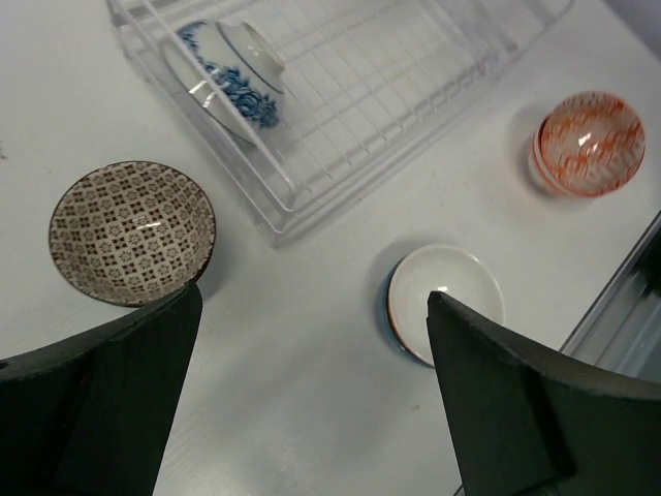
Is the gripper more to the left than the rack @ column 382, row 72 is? yep
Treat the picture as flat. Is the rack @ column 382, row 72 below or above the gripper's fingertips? above
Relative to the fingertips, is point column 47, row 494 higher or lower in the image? lower
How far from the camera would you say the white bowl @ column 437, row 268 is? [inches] 15.9 inches
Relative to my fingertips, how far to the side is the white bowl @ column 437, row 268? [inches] 4.4 inches to the right
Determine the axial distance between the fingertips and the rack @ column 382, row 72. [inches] 16.3 inches
